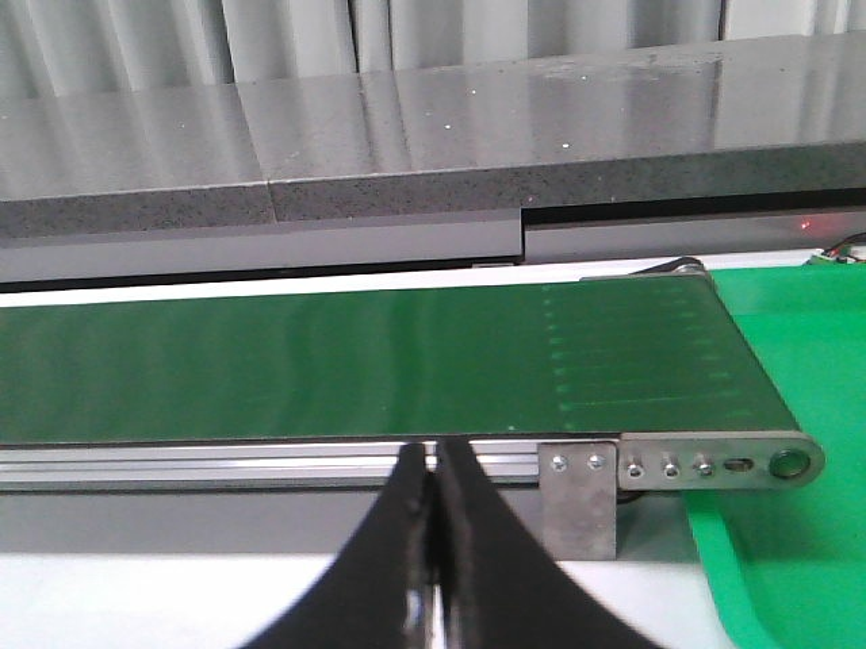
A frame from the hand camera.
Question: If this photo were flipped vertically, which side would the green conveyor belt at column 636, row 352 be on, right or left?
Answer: right

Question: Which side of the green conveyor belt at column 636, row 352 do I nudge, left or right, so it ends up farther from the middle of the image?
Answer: left

